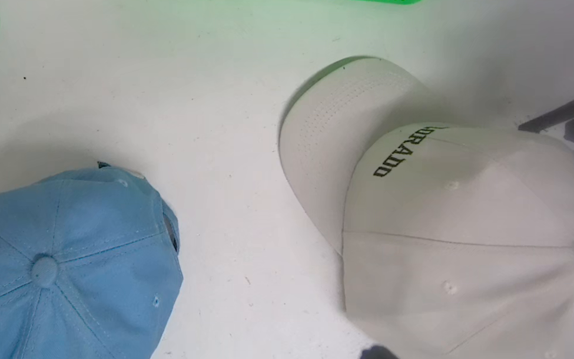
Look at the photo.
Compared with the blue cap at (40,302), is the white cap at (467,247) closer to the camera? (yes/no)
No.

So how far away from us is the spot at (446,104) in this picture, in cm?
46

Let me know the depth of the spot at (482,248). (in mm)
306

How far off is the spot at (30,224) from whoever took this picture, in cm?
21

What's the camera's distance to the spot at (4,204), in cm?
21

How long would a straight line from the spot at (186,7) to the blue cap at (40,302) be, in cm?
30

